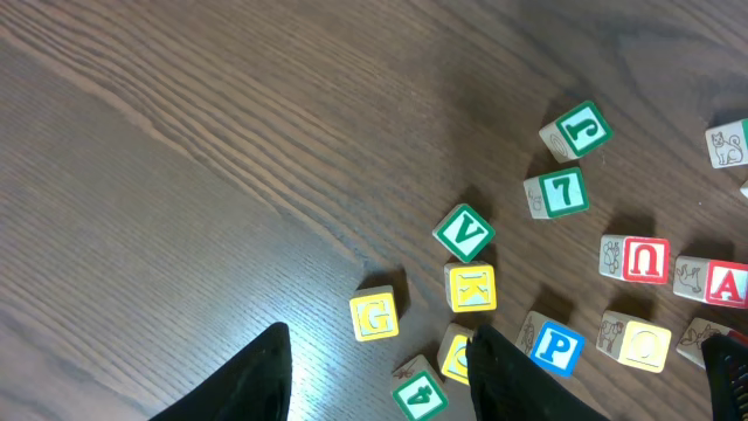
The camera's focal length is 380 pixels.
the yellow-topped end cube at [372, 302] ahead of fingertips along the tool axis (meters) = 0.136
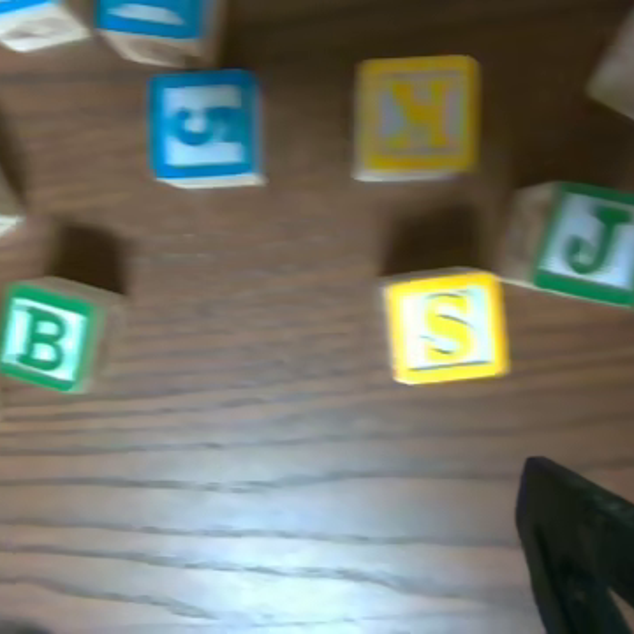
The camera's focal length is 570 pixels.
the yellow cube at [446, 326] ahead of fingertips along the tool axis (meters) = 0.075
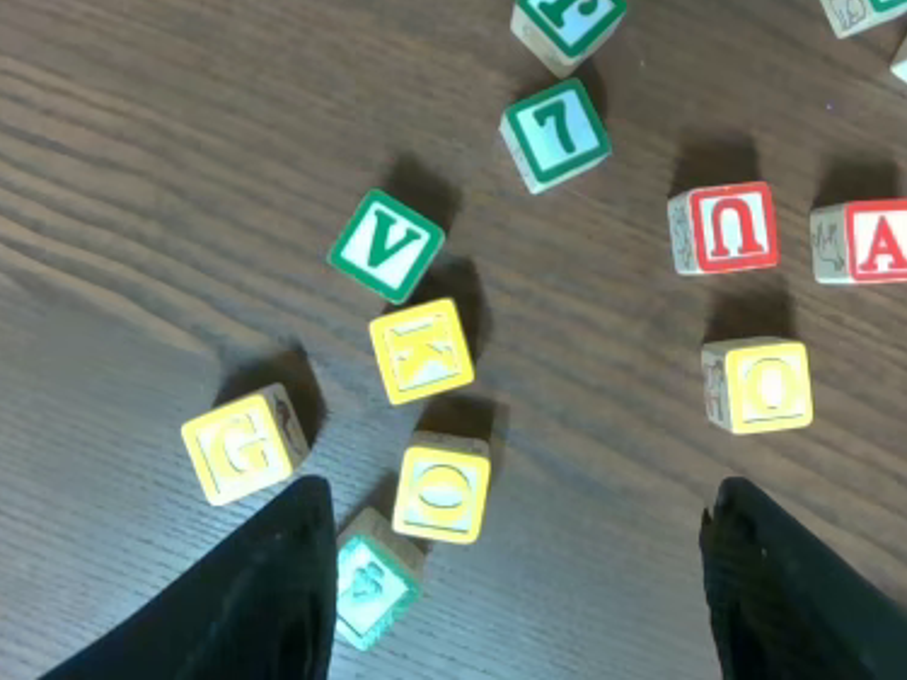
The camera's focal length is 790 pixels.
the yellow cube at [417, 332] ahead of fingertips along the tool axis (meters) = 0.158
